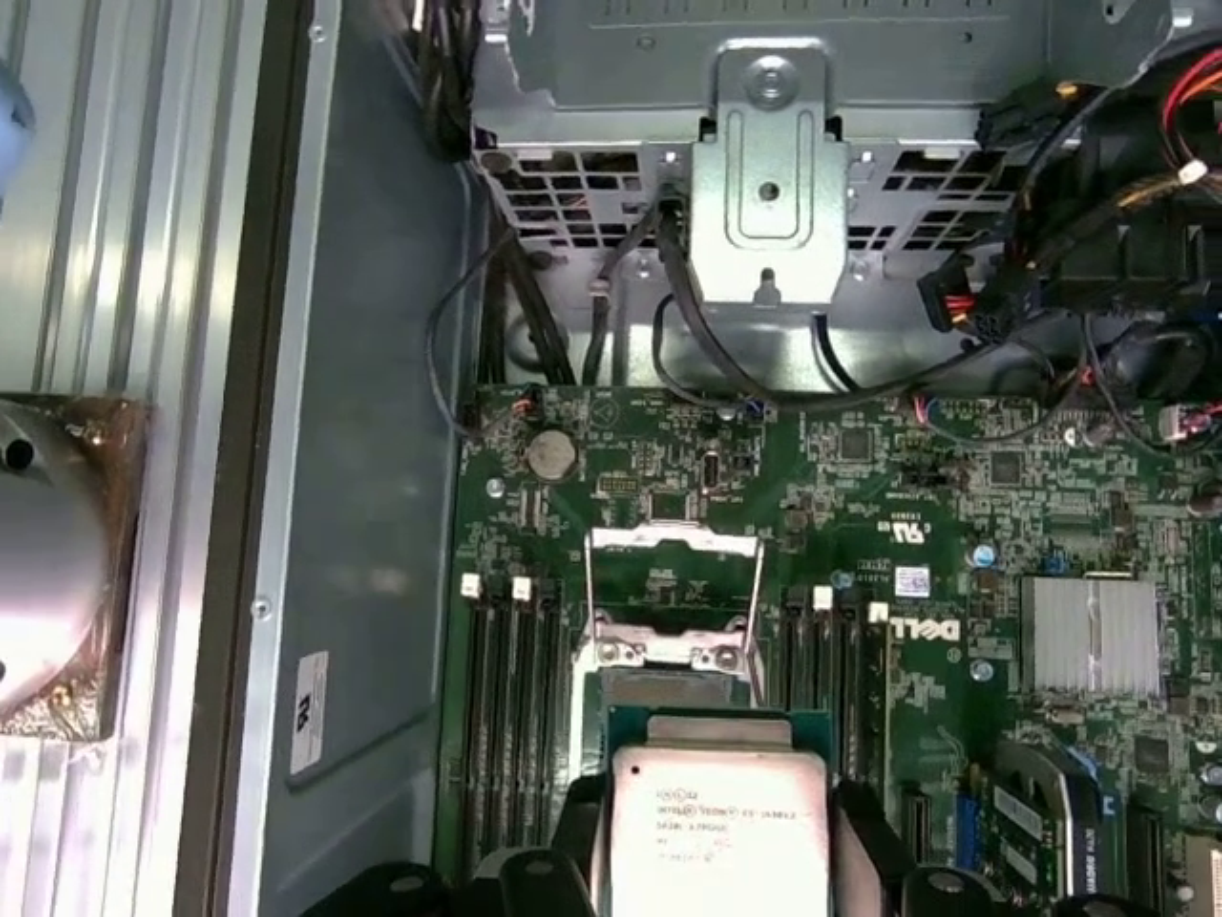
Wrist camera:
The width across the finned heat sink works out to 1.9 inches.
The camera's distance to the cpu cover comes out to 12.0 inches.
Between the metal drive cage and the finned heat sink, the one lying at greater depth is the finned heat sink.
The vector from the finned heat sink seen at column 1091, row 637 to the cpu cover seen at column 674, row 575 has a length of 6.1 inches.
